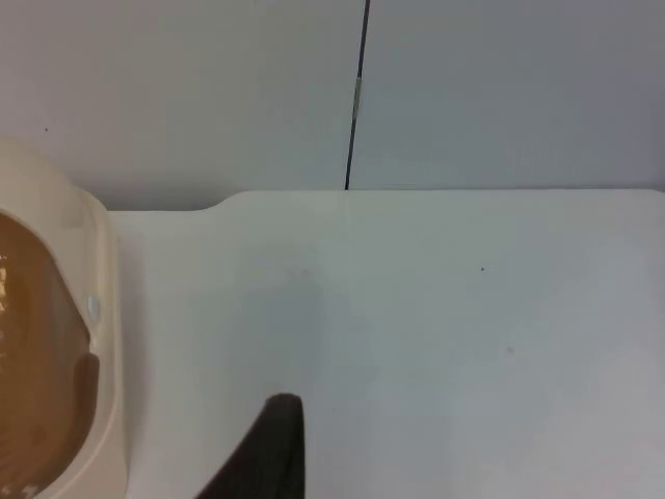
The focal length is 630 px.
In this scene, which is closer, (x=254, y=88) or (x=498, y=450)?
(x=498, y=450)

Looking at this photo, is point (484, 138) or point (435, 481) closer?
point (435, 481)

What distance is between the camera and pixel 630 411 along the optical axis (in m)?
0.537

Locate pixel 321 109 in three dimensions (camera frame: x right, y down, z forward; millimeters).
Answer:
(-9, -149, 598)

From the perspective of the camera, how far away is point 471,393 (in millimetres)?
538

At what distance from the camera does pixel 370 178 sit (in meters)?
0.676

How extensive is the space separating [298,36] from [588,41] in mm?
253

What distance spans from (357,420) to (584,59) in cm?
37.7

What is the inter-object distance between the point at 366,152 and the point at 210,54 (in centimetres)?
18.3

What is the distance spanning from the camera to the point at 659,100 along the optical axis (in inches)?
24.31

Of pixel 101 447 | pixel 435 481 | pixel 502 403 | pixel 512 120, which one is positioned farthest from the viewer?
pixel 512 120

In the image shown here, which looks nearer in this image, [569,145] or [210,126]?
[210,126]

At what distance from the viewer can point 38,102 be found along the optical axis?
0.575 metres

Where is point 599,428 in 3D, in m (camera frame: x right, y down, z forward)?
(0.220, 0.133, 0.525)

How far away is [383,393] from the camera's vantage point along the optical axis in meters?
0.533

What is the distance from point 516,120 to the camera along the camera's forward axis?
62.5 cm

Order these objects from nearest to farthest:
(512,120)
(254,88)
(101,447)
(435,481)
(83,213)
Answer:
(101,447), (83,213), (435,481), (254,88), (512,120)

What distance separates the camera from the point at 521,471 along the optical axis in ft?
1.635

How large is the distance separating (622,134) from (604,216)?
0.285 feet

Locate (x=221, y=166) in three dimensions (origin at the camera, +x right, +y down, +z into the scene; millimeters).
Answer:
(-112, -103, 651)

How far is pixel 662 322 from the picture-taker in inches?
23.51

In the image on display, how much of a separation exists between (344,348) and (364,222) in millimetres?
155

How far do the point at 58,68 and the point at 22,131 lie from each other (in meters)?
0.088
